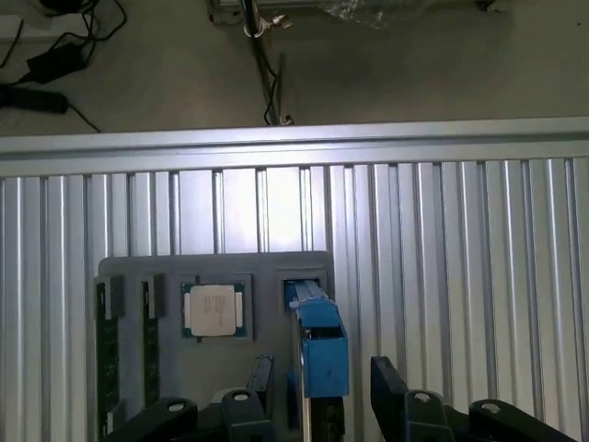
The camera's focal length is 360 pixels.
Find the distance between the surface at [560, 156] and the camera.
Roughly 32.6cm from the viewpoint.
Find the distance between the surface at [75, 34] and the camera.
Roughly 115.7cm from the viewpoint.
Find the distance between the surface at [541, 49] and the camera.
Roughly 120.0cm from the viewpoint.
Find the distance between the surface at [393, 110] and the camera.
Roughly 117.8cm from the viewpoint.
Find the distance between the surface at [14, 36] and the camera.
Roughly 116.2cm from the viewpoint.
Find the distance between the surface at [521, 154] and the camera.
Roughly 32.6cm from the viewpoint.
